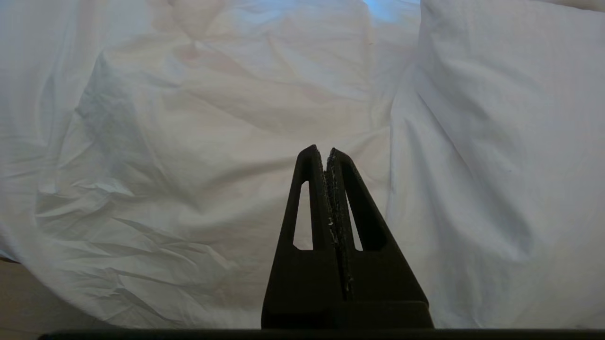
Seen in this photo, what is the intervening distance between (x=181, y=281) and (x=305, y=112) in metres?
0.234

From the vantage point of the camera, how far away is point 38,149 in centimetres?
35.0

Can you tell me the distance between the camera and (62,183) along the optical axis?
0.351 meters

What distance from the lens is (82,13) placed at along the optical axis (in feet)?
1.301

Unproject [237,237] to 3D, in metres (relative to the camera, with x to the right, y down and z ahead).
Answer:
(-0.069, 0.068, 0.318)

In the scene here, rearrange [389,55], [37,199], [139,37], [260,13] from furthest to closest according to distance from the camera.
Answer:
[260,13] > [389,55] > [139,37] > [37,199]

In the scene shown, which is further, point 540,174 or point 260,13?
point 260,13

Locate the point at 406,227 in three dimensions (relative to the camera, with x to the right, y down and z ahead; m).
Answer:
(0.098, 0.053, 0.292)

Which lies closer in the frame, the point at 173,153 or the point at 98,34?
the point at 173,153

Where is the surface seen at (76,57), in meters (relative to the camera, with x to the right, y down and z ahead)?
(-0.276, -0.139, 0.368)

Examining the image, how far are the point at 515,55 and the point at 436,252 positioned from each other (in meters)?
0.189

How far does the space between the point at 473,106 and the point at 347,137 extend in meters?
0.121

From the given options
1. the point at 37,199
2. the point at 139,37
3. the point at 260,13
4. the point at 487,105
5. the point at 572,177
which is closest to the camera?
the point at 572,177

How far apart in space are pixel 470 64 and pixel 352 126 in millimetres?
123

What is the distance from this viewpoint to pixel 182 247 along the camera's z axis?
0.341 meters

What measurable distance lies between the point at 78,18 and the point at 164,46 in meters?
0.125

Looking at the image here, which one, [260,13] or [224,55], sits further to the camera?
[260,13]

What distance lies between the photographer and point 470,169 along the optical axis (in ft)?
0.879

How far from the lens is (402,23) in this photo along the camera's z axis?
542 millimetres

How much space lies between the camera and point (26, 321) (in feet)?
2.484

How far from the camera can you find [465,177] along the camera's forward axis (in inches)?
10.72

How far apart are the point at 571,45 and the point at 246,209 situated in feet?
1.078

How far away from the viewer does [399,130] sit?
322 millimetres
